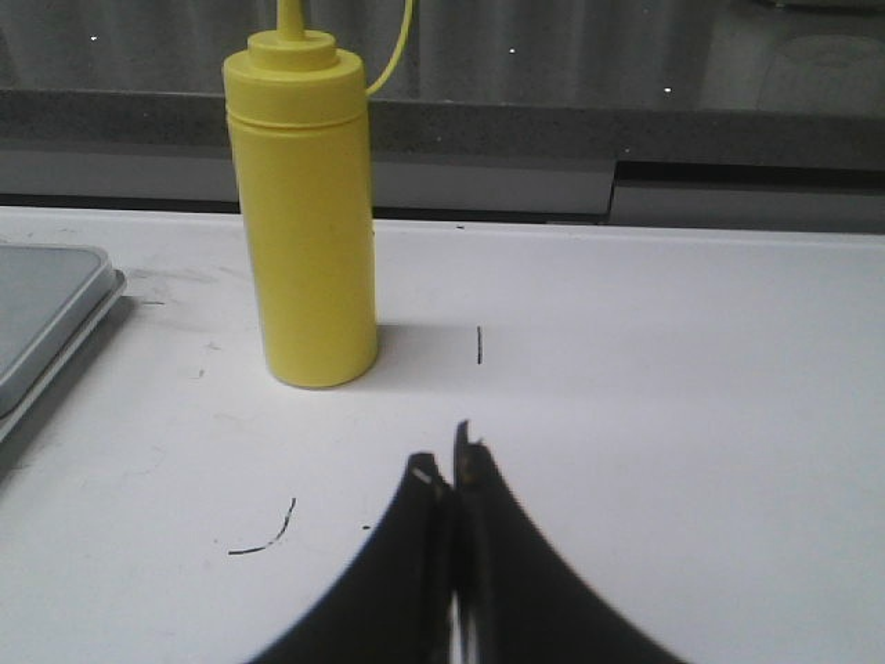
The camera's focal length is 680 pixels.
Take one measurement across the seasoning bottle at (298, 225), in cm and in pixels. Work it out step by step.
Actual span ≈ 17.6 cm
Opposite edges: (282, 381), (319, 30)
Apparent span = sqrt((319 - 282)^2 + (381 - 30)^2) = 353 px
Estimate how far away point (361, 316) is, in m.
0.357
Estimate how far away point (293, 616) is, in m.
0.259
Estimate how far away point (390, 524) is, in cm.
8.7
